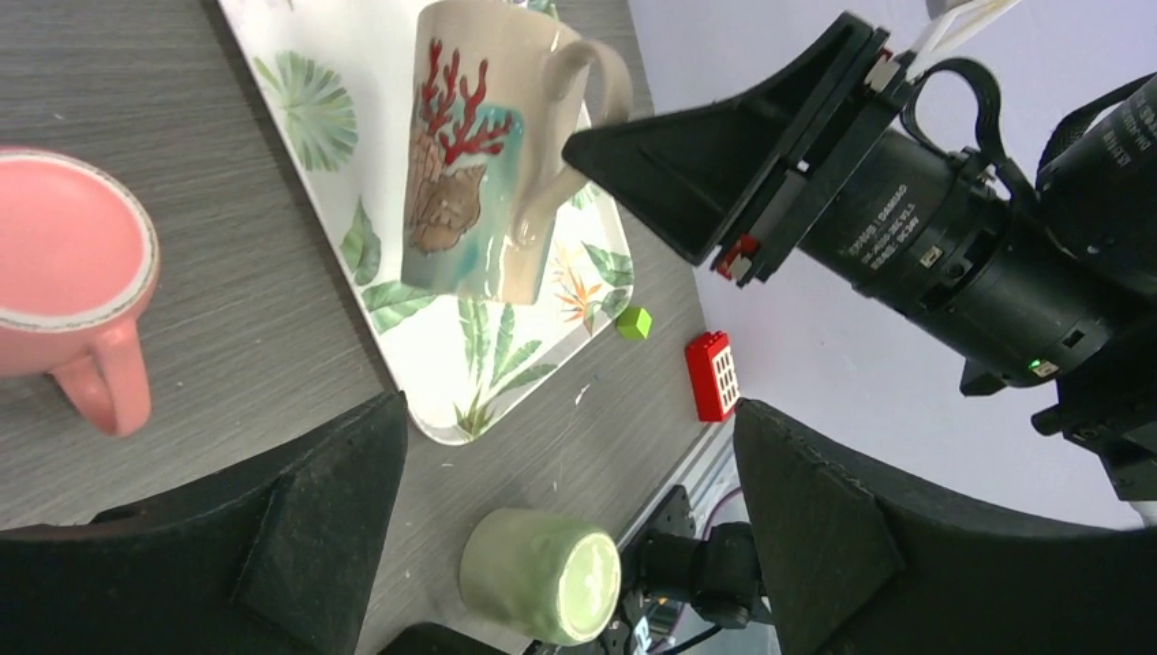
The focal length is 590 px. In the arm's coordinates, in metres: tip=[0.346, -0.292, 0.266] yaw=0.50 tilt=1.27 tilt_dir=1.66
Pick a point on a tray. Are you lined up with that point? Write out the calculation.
Tray: pixel (471, 351)
Where the gripper would land if it went straight down: (189, 424)
Gap right in the picture ≈ 0.183 m
Gap up in the picture ≈ 0.061 m
Picture right, in the arm's axes = (cos(yaw), sin(yaw)) = (cos(0.50), sin(0.50)) = (0.878, 0.479)
Picture up, in the arm's axes = (-sin(yaw), cos(yaw)) = (-0.479, 0.878)
Move = gap right × picture right + gap up × picture up = 0.183 × (0.878, 0.479) + 0.061 × (-0.479, 0.878) = (0.131, 0.141) m
New position = tip + move = (0.346, -0.292) + (0.131, 0.141) = (0.477, -0.151) m
Distance to move = √(0.131² + 0.141²) = 0.192 m
Lined up (within 0.02 m)? 0.192 ≥ 0.02, so no
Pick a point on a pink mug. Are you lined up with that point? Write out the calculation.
Pink mug: pixel (78, 235)
Where the gripper would land if it went straight down: (189, 424)
Gap right in the picture ≈ -0.075 m
Gap up in the picture ≈ 0.056 m
Picture right, in the arm's axes = (cos(yaw), sin(yaw)) = (cos(0.50), sin(0.50)) = (0.878, 0.479)
Picture up, in the arm's axes = (-sin(yaw), cos(yaw)) = (-0.479, 0.878)
Move = gap right × picture right + gap up × picture up = -0.075 × (0.878, 0.479) + 0.056 × (-0.479, 0.878) = (-0.093, 0.013) m
New position = tip + move = (0.346, -0.292) + (-0.093, 0.013) = (0.253, -0.279) m
Distance to move = √((-0.093)² + 0.013²) = 0.094 m
Lined up (within 0.02 m)? 0.094 ≥ 0.02, so no
